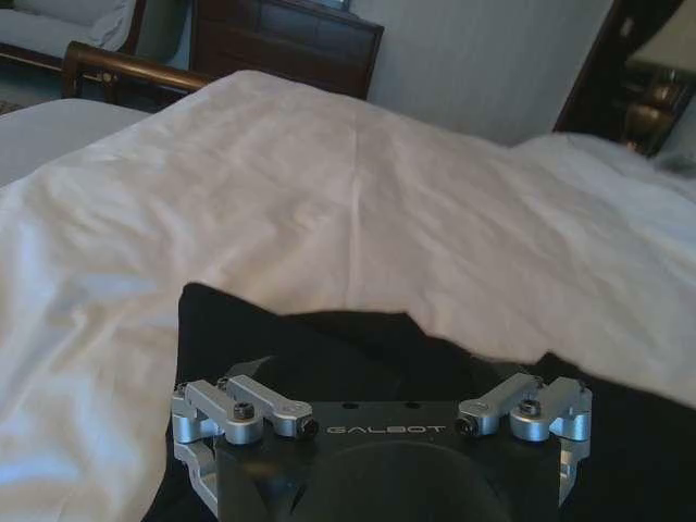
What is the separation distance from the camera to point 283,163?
2.287 feet

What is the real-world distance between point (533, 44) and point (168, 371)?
3.535 meters

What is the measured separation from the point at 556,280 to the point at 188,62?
306.4cm

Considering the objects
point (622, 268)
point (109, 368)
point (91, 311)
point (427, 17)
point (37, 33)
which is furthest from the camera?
point (427, 17)

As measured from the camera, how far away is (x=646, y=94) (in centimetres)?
211.5

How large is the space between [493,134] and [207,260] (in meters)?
3.365

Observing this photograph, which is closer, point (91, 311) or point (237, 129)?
point (91, 311)

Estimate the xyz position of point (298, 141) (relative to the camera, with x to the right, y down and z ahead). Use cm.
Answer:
(-9.7, -23.7, 81.3)

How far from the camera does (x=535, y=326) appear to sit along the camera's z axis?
47.4cm

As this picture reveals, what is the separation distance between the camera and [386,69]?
122.38 inches

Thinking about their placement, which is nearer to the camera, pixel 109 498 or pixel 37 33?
pixel 109 498

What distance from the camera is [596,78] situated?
10.039ft

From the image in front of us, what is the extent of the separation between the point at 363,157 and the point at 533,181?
45.2 centimetres

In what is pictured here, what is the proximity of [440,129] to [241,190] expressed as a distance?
0.944 meters

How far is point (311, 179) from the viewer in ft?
2.162

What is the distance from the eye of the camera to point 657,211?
2.992 feet

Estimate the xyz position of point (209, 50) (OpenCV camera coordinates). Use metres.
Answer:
(-0.861, -1.330, 2.622)

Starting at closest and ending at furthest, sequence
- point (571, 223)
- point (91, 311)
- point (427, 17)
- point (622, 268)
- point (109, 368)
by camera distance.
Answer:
1. point (109, 368)
2. point (91, 311)
3. point (622, 268)
4. point (571, 223)
5. point (427, 17)

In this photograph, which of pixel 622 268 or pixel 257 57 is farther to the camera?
pixel 257 57

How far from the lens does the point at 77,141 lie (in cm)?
101.4

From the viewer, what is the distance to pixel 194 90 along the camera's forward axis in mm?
1393

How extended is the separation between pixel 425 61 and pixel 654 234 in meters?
2.619

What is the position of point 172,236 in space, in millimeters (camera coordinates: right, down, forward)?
(-178, -31, 430)
